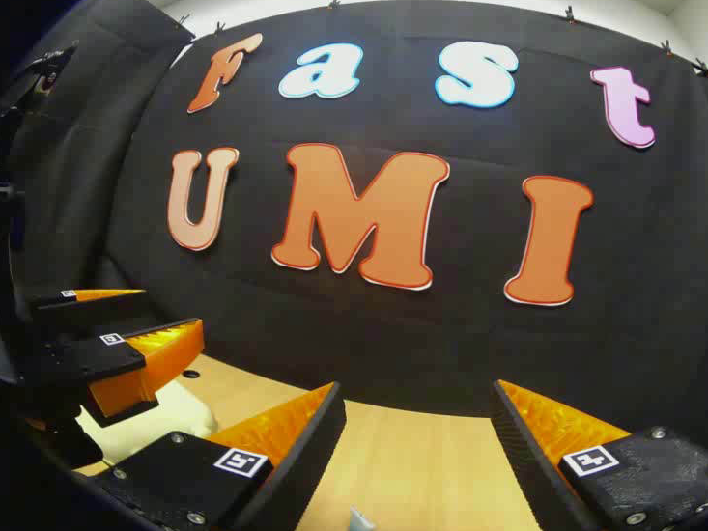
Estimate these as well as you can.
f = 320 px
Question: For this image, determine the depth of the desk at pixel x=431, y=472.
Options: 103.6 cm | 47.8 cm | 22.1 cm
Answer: 47.8 cm

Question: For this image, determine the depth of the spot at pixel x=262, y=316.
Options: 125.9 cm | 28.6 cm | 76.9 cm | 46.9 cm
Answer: 76.9 cm

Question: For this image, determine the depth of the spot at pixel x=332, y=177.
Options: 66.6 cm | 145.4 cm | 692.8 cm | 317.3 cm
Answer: 66.6 cm

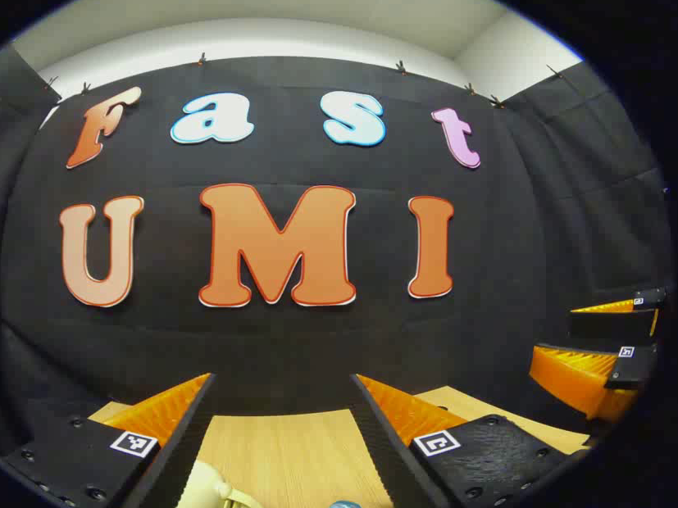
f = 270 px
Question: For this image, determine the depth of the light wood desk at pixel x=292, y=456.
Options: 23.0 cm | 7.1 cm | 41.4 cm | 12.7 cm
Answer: 41.4 cm

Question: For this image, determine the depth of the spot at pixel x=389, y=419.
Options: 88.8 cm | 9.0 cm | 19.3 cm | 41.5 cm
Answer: 9.0 cm

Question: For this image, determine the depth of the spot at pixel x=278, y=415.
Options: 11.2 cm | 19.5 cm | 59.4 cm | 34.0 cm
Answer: 59.4 cm

